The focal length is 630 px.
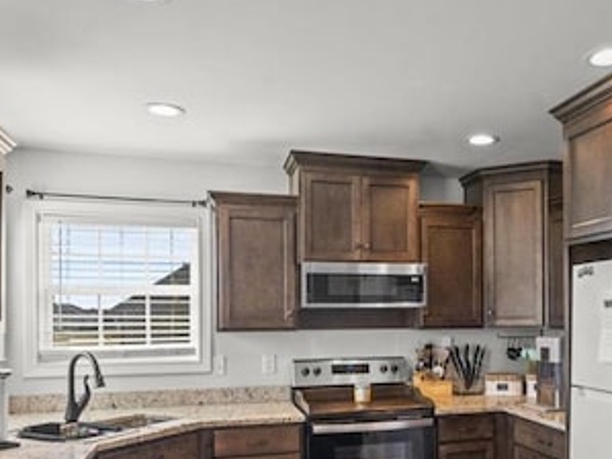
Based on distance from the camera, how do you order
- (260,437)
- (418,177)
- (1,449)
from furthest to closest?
(418,177)
(260,437)
(1,449)

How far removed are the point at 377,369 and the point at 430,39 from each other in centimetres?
239

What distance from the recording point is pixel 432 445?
3522 millimetres

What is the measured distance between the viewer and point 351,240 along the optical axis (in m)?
3.87

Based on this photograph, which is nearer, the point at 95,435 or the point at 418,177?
the point at 95,435

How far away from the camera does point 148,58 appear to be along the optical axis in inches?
104

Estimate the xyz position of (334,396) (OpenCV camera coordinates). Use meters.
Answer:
(0.19, 1.08, 4.03)

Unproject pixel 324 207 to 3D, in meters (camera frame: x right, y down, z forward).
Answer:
(0.13, -0.12, 3.88)

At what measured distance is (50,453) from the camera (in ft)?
8.90

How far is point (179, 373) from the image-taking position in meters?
4.07

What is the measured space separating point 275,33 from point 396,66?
0.52 metres

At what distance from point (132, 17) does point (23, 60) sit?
656mm

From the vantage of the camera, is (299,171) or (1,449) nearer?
(1,449)

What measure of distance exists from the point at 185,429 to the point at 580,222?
2219mm

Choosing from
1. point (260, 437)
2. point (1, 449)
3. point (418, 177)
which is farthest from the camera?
point (418, 177)

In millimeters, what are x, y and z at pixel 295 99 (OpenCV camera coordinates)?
(-25, -580, 3015)

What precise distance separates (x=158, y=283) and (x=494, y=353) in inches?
91.4

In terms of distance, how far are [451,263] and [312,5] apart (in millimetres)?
2383

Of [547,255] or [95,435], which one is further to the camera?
[547,255]

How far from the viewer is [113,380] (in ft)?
13.1

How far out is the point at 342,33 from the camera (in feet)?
7.64

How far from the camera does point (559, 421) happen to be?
9.82 ft

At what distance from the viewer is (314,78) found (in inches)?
108
